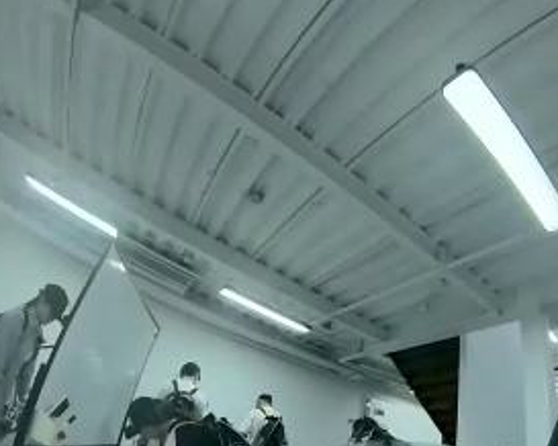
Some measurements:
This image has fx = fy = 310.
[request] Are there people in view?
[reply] Yes, several people.
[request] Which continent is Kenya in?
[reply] Africa.
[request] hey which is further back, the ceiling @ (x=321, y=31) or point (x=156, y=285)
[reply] point (x=156, y=285)
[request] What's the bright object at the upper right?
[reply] A long ceiling light.
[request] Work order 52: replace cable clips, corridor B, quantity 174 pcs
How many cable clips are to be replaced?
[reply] The work order lists 174 pcs.
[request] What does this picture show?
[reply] It looks up at a corrugated white ceiling with beams and long lights, with several people and a whiteboard-like panel along the bottom.
